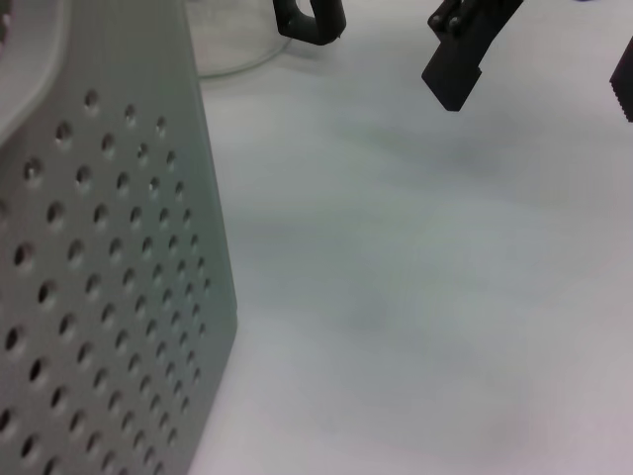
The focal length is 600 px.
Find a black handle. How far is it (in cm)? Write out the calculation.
Pixel: (319, 30)
Opposite edges: (277, 22), (345, 22)
Size in the image = 345 - 277 = 68 px
Real size ≈ 4.0 cm
Distance from the camera = focal length × real size / size in the image = 600 × 4.0 / 68 = 35.3 cm
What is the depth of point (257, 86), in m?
0.363
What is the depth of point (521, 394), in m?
0.221
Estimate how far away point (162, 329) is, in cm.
16.1
